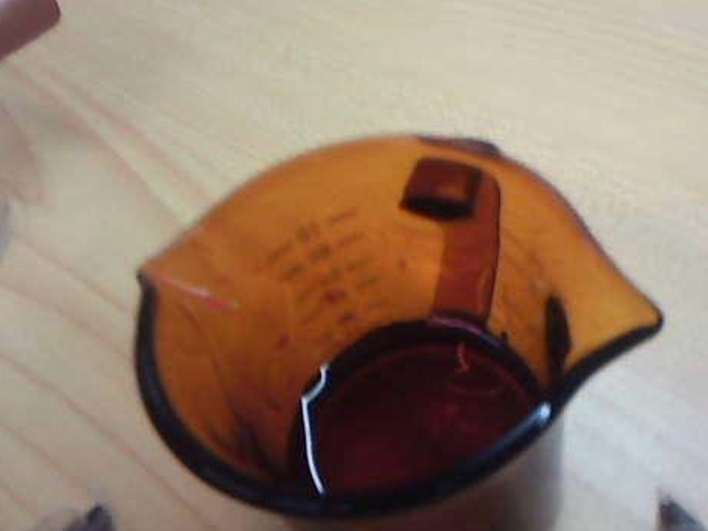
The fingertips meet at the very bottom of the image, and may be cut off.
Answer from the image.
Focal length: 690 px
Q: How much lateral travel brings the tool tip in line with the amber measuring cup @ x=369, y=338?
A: 0.7cm left
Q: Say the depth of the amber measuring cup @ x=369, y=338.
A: 13.2cm
